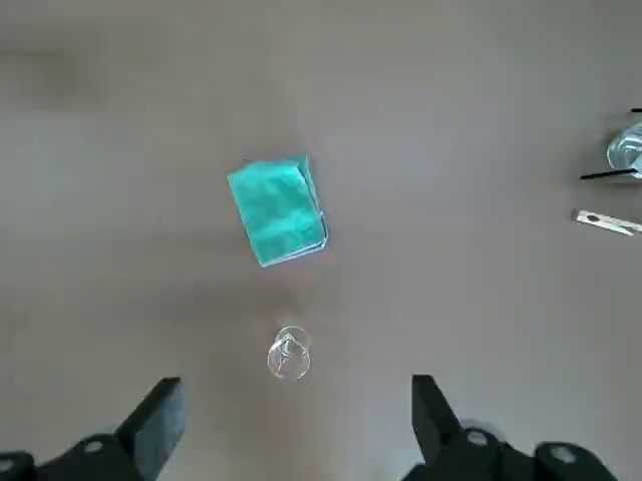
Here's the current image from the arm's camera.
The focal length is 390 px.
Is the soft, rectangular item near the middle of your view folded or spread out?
It looks folded.
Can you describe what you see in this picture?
I see a plain grey-brown surface with a folded teal cloth-like item, a small clear glass-like object, a clothespin-like piece and another clear object at the right edge, and black gripper parts at the bottom.
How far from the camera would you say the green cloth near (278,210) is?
Close to 57.0 cm.
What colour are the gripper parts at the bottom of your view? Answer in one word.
Black
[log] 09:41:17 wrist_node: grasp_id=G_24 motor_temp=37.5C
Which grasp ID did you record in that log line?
The grasp ID recorded was G_24.
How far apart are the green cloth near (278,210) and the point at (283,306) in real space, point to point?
Straight line: 15.0 cm.
